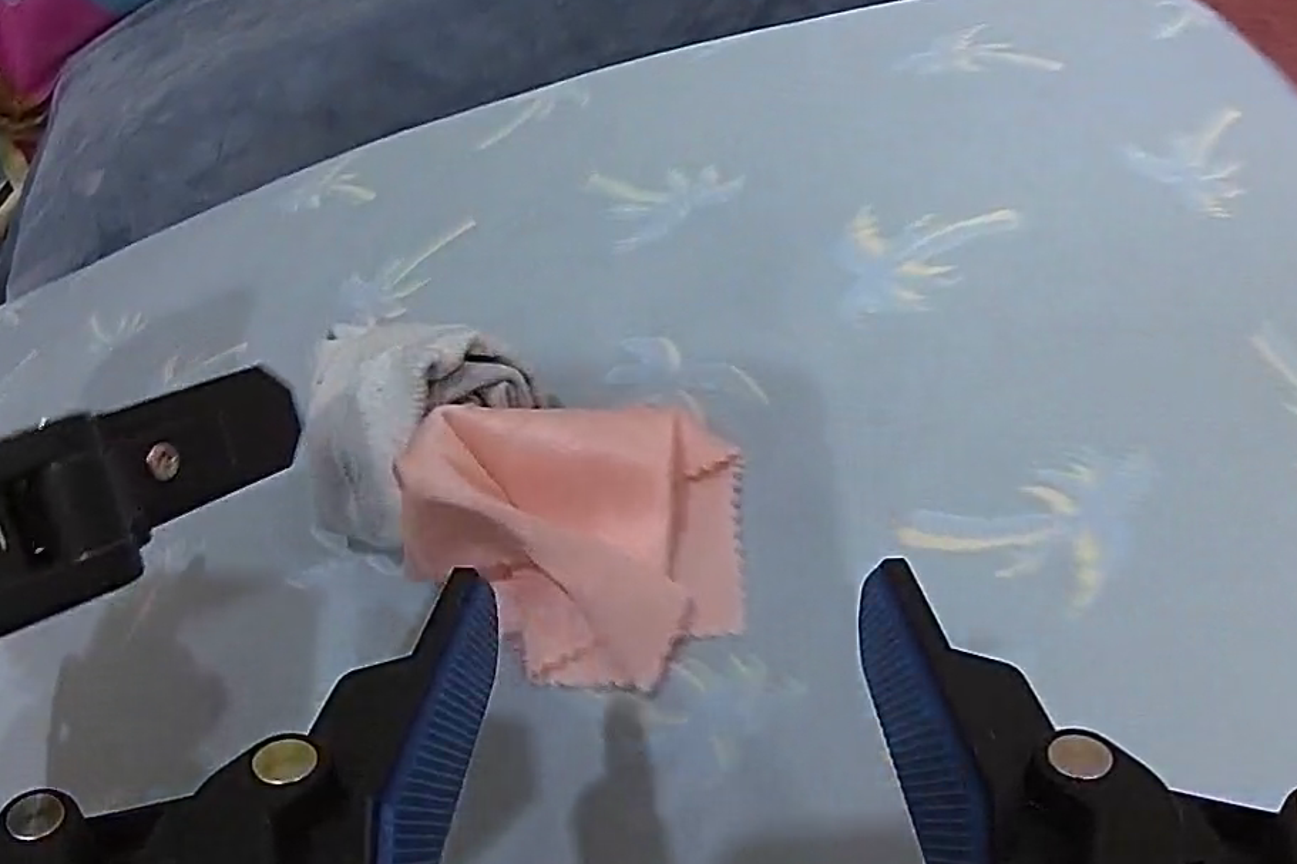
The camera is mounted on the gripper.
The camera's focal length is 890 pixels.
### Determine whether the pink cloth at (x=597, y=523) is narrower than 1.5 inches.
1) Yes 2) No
2) No

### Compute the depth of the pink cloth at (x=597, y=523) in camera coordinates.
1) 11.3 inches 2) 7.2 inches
2) 7.2 inches

